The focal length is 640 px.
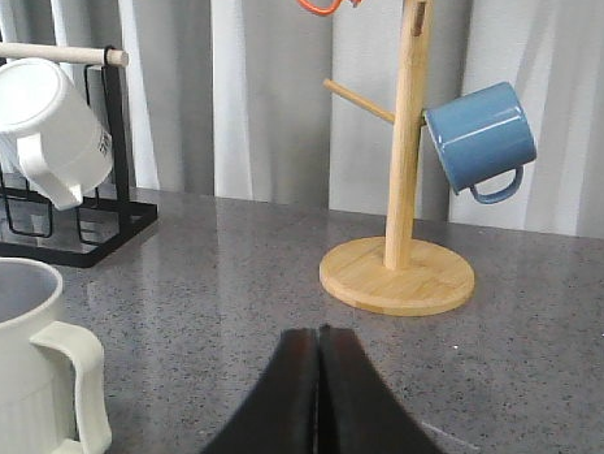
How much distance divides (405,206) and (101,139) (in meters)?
0.27

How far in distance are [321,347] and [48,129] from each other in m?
0.45

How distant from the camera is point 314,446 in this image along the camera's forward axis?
4.00 inches

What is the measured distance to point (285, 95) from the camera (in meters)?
0.72

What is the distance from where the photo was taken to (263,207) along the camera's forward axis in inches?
27.99

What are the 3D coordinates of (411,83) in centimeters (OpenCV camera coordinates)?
(8.3, -10.9, 48.5)

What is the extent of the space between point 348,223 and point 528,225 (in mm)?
187

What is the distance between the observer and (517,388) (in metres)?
0.41

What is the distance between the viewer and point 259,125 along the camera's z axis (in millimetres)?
708

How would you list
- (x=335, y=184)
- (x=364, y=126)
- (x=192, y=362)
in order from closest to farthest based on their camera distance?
(x=192, y=362), (x=364, y=126), (x=335, y=184)

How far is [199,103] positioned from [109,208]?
16.4 centimetres

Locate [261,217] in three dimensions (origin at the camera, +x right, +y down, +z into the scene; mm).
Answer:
(-43, -10, 683)

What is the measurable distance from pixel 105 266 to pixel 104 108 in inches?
5.98

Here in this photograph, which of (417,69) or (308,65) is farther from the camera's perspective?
(308,65)

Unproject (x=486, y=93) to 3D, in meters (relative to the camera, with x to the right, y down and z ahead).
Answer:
(0.141, -0.102, 0.486)

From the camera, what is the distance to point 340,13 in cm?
64.4

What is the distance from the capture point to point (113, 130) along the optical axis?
0.59 m

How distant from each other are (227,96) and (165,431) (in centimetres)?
41.3

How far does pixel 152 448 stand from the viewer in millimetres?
361

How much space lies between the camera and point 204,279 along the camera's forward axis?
55.2cm

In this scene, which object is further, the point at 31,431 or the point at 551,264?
the point at 551,264

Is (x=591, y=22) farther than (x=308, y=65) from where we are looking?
No

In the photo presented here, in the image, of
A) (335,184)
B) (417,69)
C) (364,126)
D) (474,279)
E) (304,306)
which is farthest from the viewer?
(335,184)
